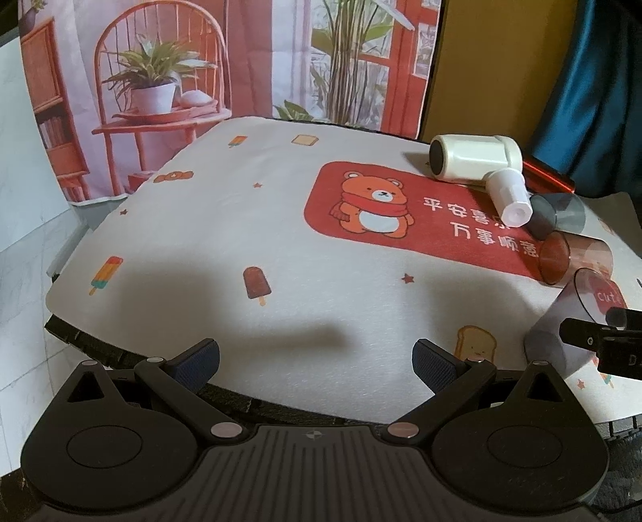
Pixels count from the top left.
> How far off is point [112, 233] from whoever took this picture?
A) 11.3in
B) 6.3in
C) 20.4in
A)
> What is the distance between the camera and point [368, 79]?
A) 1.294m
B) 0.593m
B)
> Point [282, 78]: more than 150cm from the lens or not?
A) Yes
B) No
B)
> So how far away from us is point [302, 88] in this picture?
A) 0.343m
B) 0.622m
B)
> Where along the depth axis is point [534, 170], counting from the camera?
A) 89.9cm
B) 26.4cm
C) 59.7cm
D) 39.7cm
D)
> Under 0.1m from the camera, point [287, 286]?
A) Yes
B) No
B)
